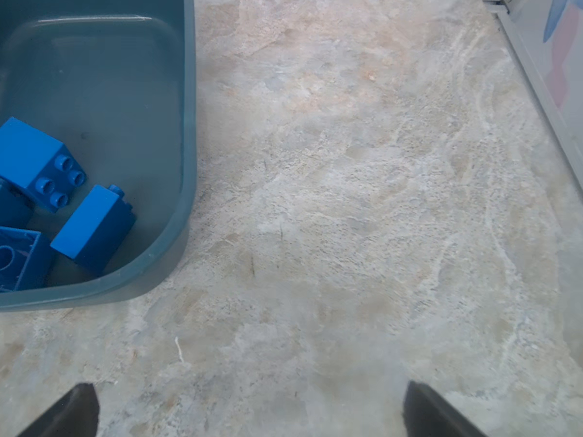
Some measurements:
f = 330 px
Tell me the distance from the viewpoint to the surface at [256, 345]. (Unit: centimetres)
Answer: 18.1
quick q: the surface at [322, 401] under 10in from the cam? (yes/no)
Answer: Yes.
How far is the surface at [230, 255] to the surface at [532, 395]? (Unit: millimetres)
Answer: 183
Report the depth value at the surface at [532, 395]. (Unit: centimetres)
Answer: 19.7
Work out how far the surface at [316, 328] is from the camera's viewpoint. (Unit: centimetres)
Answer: 19.0
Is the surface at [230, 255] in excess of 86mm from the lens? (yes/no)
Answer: Yes.
